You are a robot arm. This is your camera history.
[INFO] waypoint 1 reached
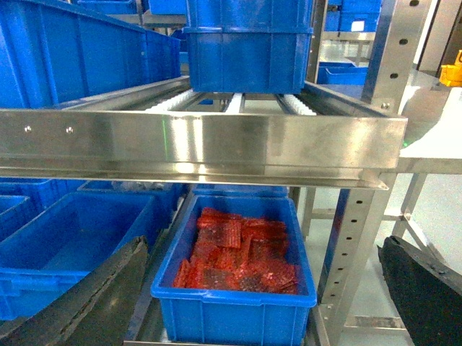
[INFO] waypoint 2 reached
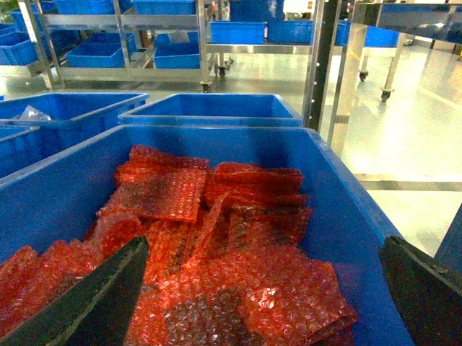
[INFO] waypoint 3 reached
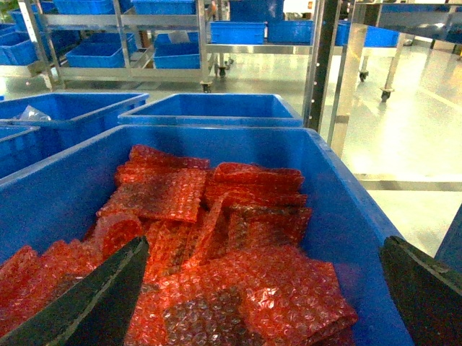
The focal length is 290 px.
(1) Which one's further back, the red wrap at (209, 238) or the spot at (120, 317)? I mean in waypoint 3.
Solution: the red wrap at (209, 238)
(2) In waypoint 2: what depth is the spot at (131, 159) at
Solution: Its depth is about 492 mm.
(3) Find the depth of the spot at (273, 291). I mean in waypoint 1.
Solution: Looks like 714 mm.
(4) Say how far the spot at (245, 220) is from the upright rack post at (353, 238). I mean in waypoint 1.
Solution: The distance is about 433 mm.
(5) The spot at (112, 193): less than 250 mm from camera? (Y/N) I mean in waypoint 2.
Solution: N
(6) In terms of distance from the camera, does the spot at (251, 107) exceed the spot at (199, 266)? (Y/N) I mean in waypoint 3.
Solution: Y
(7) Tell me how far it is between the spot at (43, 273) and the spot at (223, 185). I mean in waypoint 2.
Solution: About 249 mm apart.
